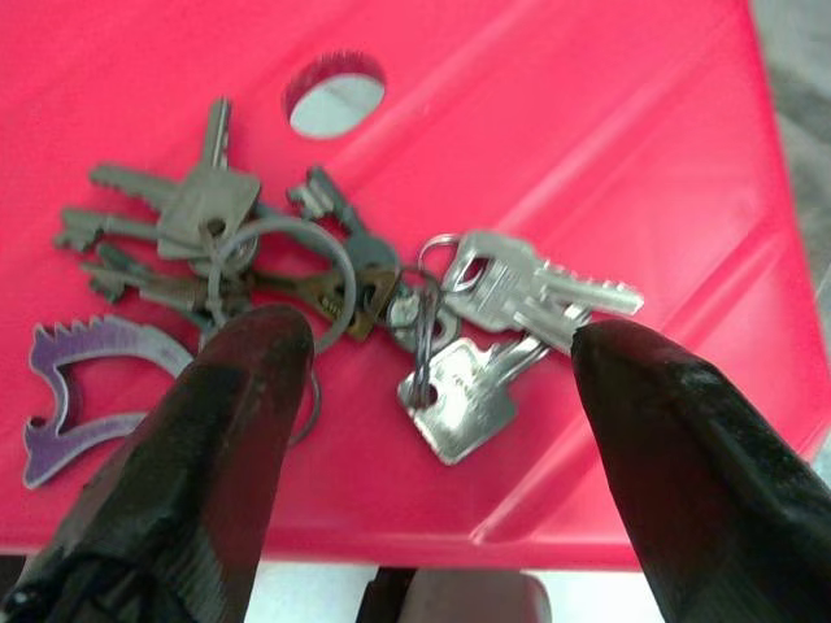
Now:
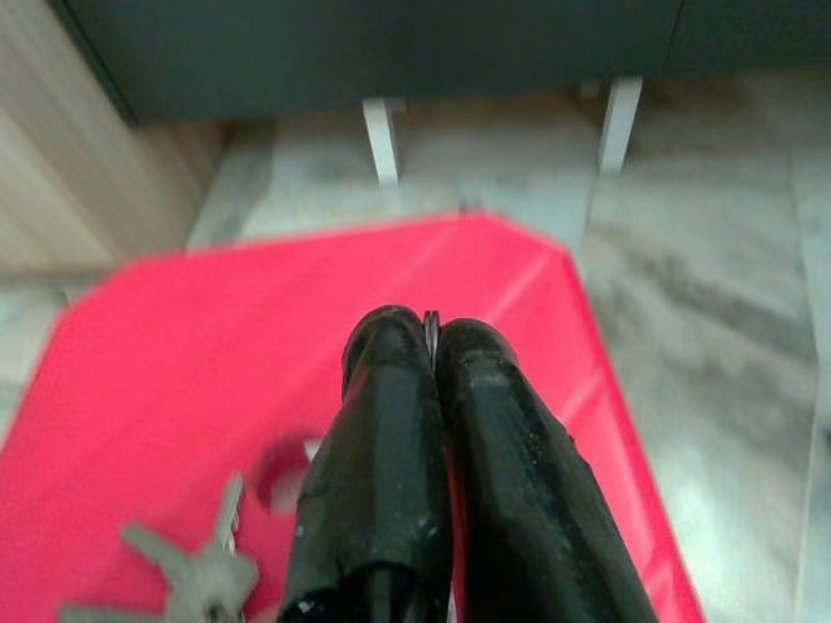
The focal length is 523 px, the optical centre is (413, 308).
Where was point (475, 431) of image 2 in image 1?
on the gripper
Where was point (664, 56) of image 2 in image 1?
out of view
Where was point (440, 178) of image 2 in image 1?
out of view
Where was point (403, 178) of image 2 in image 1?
out of view
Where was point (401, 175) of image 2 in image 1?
out of view
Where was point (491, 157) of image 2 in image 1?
out of view
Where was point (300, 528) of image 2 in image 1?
on the gripper
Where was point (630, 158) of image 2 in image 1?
out of view
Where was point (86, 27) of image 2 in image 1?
out of view
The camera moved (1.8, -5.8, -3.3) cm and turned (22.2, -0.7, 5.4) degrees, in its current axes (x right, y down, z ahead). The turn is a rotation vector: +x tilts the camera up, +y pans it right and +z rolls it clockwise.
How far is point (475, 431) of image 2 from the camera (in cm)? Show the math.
Match in image 1: it moves with the camera, so can't triangulate
Estimated depth ≈ 6.3 cm
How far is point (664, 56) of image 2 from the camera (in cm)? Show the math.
Match in image 1: out of view, so can't triangulate
Estimated depth ≈ 68.3 cm
